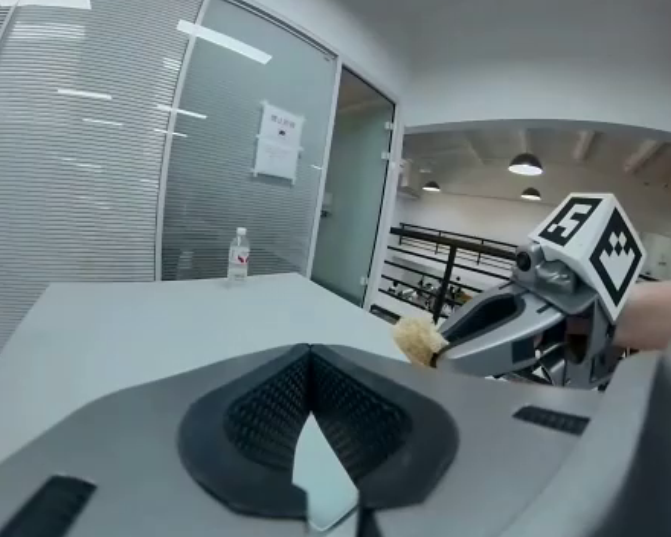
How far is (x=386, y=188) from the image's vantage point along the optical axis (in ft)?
6.469

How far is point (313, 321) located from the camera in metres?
0.581

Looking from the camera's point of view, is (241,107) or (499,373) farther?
(241,107)

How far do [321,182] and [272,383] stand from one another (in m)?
1.508

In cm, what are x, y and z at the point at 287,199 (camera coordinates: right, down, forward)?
(-29.1, -42.2, 132.5)

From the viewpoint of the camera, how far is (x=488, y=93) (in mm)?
1303

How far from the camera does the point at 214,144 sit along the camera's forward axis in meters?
0.934

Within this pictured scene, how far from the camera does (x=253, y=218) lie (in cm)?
121.7

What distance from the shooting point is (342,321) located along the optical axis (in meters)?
0.602

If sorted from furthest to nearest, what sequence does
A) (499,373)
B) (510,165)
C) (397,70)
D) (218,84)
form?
(510,165), (397,70), (218,84), (499,373)

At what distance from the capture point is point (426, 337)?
0.170 metres

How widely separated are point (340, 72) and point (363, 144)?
2.206ft

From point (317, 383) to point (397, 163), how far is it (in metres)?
2.164

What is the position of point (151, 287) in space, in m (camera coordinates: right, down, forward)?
(-0.512, 0.070, 0.531)

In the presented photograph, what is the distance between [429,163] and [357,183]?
1659mm

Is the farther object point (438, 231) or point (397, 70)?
point (438, 231)

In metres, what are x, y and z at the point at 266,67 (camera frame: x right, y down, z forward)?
(-0.366, -1.117, 0.946)

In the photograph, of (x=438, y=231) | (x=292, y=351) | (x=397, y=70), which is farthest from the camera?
(x=438, y=231)

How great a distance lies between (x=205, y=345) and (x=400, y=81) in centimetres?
243.0

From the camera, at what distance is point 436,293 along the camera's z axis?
1.894m

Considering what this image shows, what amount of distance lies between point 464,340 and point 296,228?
1.354 m

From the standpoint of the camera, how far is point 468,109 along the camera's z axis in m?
1.442

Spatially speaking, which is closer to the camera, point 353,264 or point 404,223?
point 353,264
